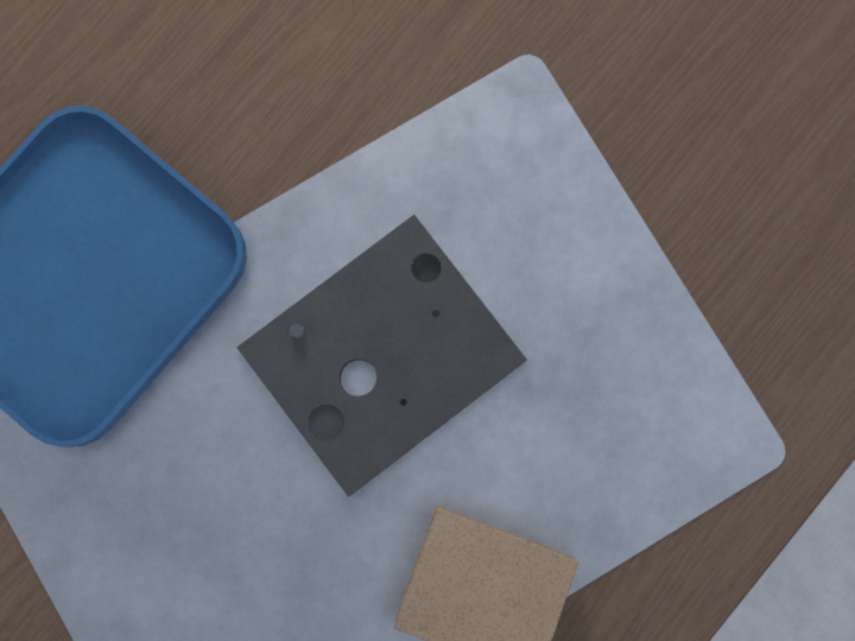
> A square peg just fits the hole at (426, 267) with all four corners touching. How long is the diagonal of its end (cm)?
2.3 cm.
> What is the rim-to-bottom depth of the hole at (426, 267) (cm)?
1.0 cm.
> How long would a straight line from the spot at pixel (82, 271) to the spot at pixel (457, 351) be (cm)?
30.0 cm.
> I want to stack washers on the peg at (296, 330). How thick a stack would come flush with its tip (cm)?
1.3 cm.
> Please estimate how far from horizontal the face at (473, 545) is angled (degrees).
0 deg.
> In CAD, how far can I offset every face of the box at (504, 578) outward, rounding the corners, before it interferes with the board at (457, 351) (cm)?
4.6 cm.
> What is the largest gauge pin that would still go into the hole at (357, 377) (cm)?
2.8 cm.
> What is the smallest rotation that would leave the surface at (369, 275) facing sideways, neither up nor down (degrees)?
90 deg.
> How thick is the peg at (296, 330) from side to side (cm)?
1.0 cm.
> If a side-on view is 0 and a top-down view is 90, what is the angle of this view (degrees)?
83 deg.
